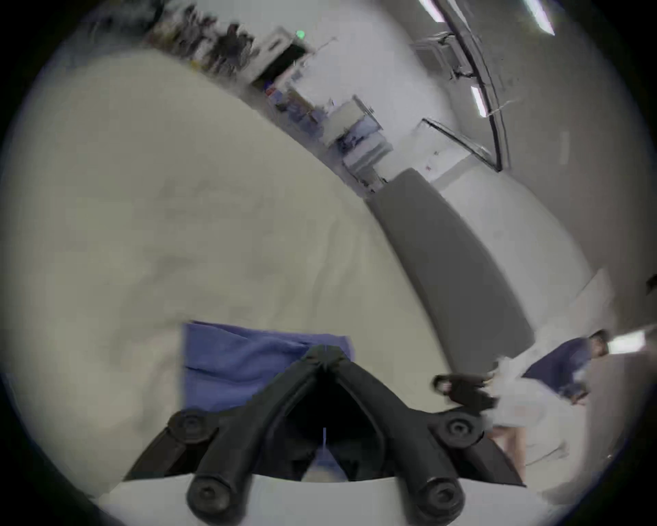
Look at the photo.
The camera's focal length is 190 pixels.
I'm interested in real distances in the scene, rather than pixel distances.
The distance from point (350, 323) to point (253, 259) is 0.259 metres.
Point (272, 209) sits 0.479 metres from the camera.
The difference in camera distance, point (290, 133) minus point (422, 403), is 3.986 metres.
Measured from the camera, point (460, 202) is 6.618 metres away.
From the viewpoint of this photo, point (253, 259) is 0.337 metres away.
The estimated depth of point (350, 323) from the camera is 0.436 metres.
The scene depth at point (455, 183) is 6.893 metres.
The segment joining point (290, 133) and point (422, 403) has a length of 5.755 metres.
